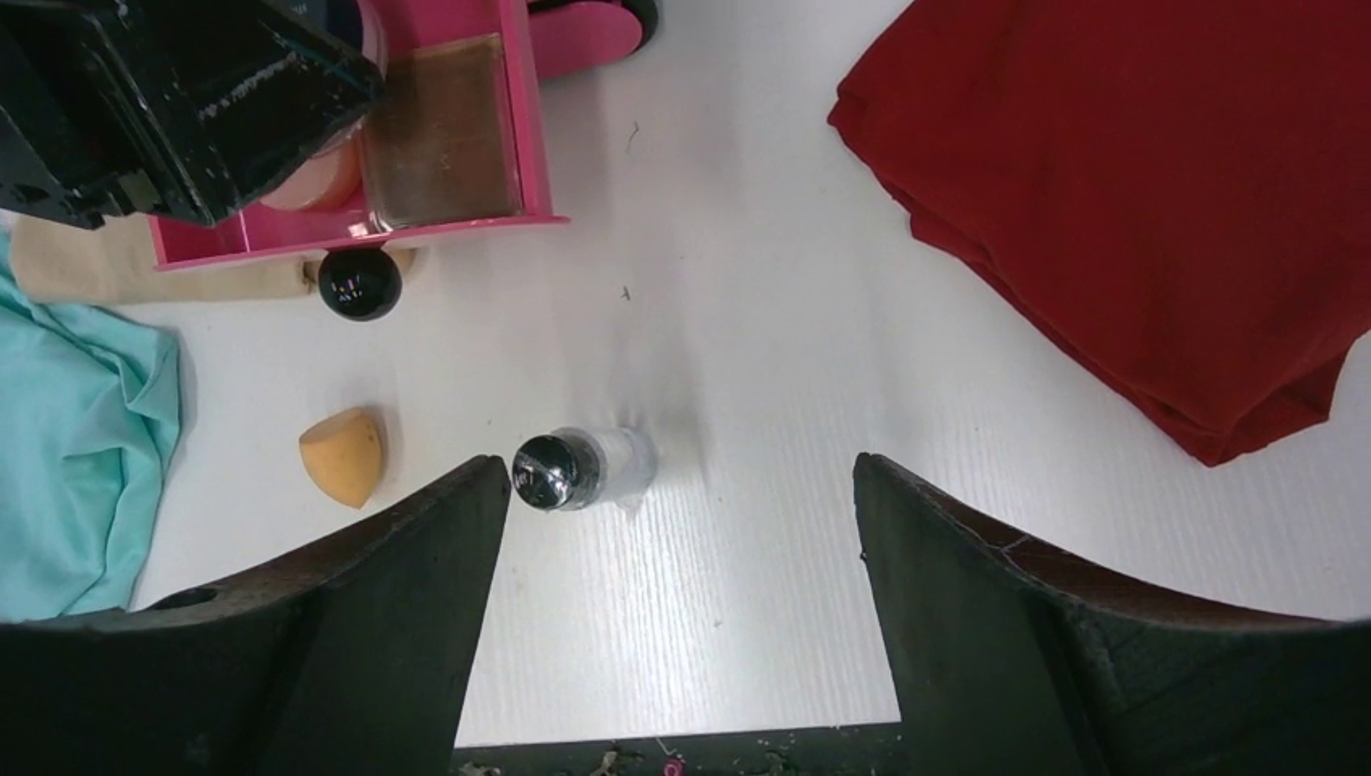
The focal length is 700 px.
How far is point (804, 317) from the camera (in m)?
0.339
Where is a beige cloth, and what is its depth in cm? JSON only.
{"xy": [92, 267], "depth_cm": 44.6}
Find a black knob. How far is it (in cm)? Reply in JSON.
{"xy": [359, 274], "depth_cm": 26.5}
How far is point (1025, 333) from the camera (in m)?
0.310
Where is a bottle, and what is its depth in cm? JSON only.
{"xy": [582, 468], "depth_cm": 27.4}
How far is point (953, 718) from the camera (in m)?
0.095
